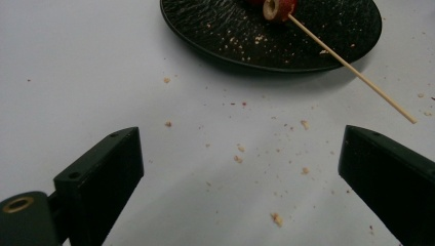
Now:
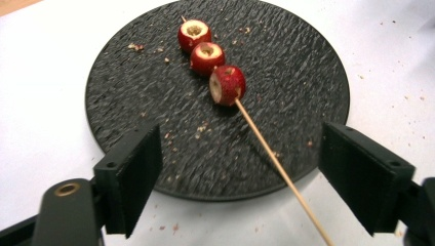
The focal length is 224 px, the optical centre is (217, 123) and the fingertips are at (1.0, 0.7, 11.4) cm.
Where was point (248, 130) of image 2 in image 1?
[299, 40]
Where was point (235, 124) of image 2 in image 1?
[286, 37]
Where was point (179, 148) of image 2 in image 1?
[243, 47]
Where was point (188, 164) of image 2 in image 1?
[254, 55]
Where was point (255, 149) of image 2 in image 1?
[307, 50]
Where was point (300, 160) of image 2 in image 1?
[346, 54]
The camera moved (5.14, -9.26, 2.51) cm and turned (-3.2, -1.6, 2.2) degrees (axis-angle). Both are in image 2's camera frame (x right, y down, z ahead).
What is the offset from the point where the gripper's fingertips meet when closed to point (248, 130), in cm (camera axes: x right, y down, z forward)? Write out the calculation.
Match in image 1: (299, 40)
Lens distortion: small
Corrected for the turn = (299, 40) rotated by (3.2, 1.6, -2.2) degrees = (305, 21)
Parallax in y = 21 − 130 = -109 px
Pixels from centre = 21 − 123 = -102 px
Depth = (focal length × move down − pixels from centre × move ahead) ÷ parallax = (224 × (-9.26) − (-102) × 2.51) ÷ (-109) = (-2074.24 − (-256.02)) ÷ (-109) = -1818.22 ÷ (-109) = 16.7 cm
Right of the camera = (x − centre x) × depth ÷ focal length = (248 − 217) × 16.7 ÷ 224 = 2.3 cm
Down from the camera = (y − centre y) × depth ÷ focal length = (130 − 123) × 16.7 ÷ 224 = 0.5 cm
Offset = (right, down, depth) − fingertips = (2.3, 0.5, 16.7) − (1.0, 0.7, 11.4) = (1.3, -0.2, 5.3) cm
Would the fingertips close on that exact spot? no
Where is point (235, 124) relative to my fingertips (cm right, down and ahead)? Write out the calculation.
Match in image 1: (286, 37)
Lens distortion: small
Corrected for the turn = (286, 37) rotated by (3.2, 1.6, -2.2) degrees = (291, 19)
Parallax in y = 19 − 124 = -105 px
Pixels from centre = 19 − 123 = -104 px
Depth = (focal length × move down − pixels from centre × move ahead) ÷ parallax = (224 × (-9.26) − (-104) × 2.51) ÷ (-105) = (-2074.24 − (-261.04)) ÷ (-105) = -1813.2 ÷ (-105) = 17.3 cm
Right of the camera = (x − centre x) × depth ÷ focal length = (235 − 217) × 17.3 ÷ 224 = 1.4 cm
Down from the camera = (y − centre y) × depth ÷ focal length = (124 − 123) × 17.3 ÷ 224 = 0.1 cm
Offset = (right, down, depth) − fingertips = (1.4, 0.1, 17.3) − (1.0, 0.7, 11.4) = (0.4, -0.6, 5.9) cm
Would the fingertips close on that exact spot? no
